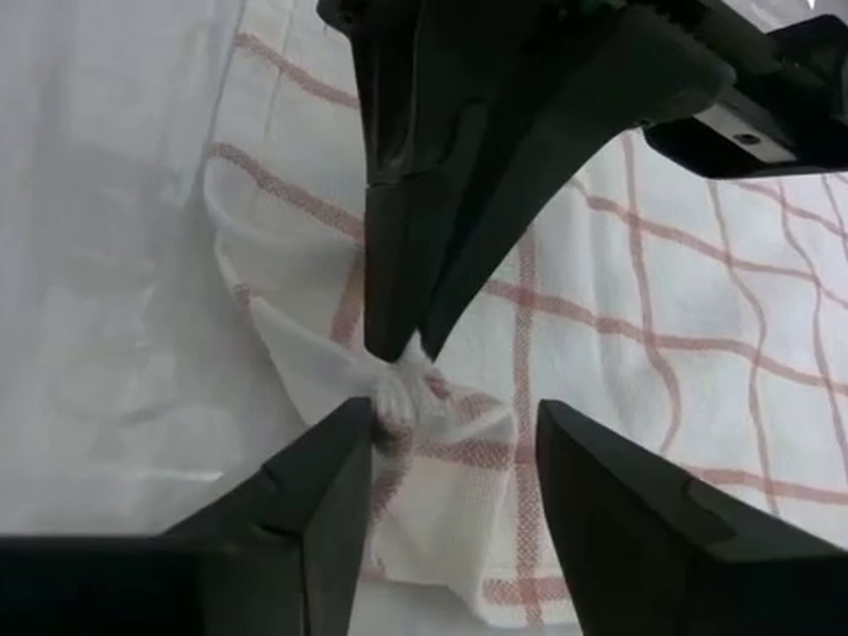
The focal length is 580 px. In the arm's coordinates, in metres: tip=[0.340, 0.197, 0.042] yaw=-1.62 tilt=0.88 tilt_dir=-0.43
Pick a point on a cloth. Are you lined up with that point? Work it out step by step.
Cloth: pixel (726, 311)
Spot straight below the gripper: (364, 465)
Error right in the picture: about 0.163 m
Error up in the picture: about 0.078 m
Picture right, in the arm's axes = (cos(yaw), sin(yaw)) = (cos(-1.62), sin(-1.62)) = (-0.049, -0.999)
Picture up, in the arm's axes = (-sin(yaw), cos(yaw)) = (0.999, -0.049)
Move = error right * picture right + error up * picture up = 0.163 * (-0.049, -0.999) + 0.078 * (0.999, -0.049) = (0.070, -0.167) m
Goal = tip + move = (0.340, 0.197) + (0.070, -0.167) = (0.410, 0.030) m
Length of the move = sqrt(0.070^2 + (-0.167)^2) = 0.181 m
Lined up (within 0.02 m)? 0.181 >= 0.02, so no
